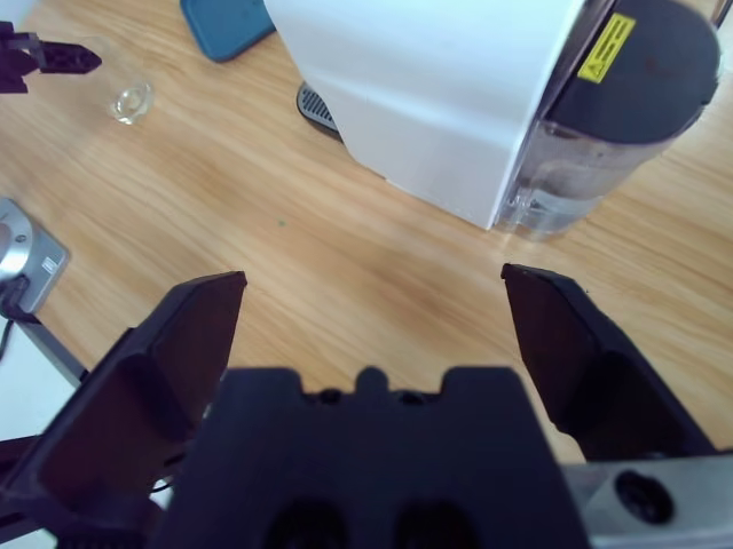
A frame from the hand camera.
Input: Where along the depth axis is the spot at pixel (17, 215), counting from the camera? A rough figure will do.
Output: 18in or so.
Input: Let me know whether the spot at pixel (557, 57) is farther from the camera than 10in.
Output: No.
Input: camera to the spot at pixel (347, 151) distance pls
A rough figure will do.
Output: 15in from the camera.
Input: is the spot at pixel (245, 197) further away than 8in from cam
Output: Yes.
